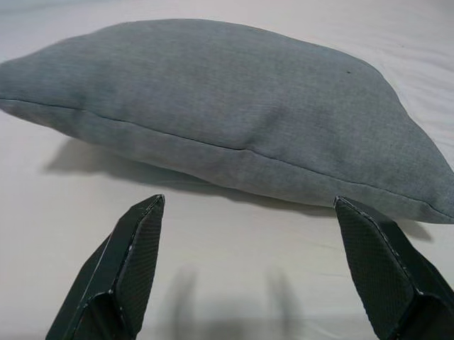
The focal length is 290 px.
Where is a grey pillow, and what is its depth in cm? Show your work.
Position in the image: (243, 108)
Endpoints: (28, 56), (442, 156)
Size in pixels = √((442 - 28)² + (156 - 56)²) = 426 px
Real size ≈ 33.5 cm
Depth = focal length × real size / size in pixels = 290 × 33.5 / 426 = 22.8 cm
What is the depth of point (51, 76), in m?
0.22
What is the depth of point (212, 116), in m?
0.22
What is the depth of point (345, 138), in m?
0.22
